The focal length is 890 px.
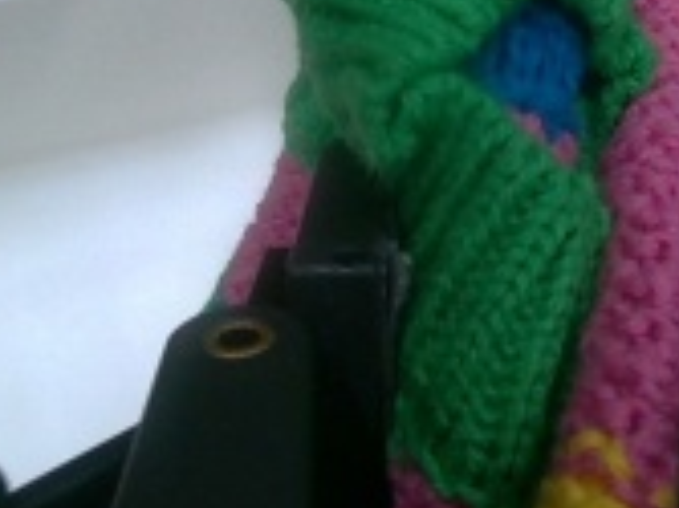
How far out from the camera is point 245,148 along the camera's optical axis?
31.3 cm

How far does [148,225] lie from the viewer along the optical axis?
0.302 metres

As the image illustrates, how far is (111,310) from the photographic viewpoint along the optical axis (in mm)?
294

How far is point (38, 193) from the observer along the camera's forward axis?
297 mm

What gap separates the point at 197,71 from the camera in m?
0.280

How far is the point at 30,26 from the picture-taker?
0.758 feet

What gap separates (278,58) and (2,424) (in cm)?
14.1

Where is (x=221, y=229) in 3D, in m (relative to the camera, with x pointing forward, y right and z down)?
(0.305, -0.039, -0.009)

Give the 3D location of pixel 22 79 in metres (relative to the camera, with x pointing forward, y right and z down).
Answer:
(0.254, -0.089, -0.050)

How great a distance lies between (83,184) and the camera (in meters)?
0.300

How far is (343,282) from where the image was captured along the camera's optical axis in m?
0.075

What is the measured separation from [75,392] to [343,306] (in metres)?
0.230

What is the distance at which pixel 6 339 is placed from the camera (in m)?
0.287

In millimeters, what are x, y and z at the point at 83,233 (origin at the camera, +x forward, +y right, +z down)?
(297, -83, -7)
